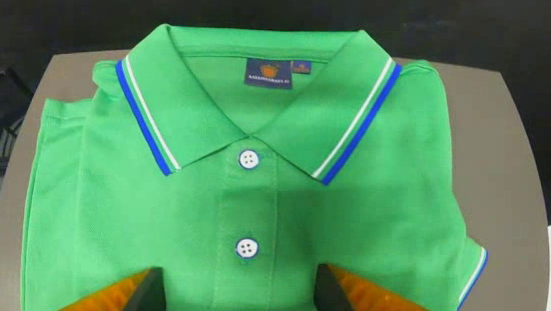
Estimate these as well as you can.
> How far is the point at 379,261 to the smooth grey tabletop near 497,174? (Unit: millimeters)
Roughly 150 mm in a straight line.
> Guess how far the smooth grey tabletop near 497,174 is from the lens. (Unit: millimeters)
It's about 230 mm away.
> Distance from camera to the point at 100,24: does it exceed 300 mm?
Yes.
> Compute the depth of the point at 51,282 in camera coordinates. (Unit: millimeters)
The camera is 144 mm from the point at 51,282.
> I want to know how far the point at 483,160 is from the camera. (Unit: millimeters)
That's 233 mm.
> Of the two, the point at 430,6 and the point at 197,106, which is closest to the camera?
The point at 197,106 is nearer.
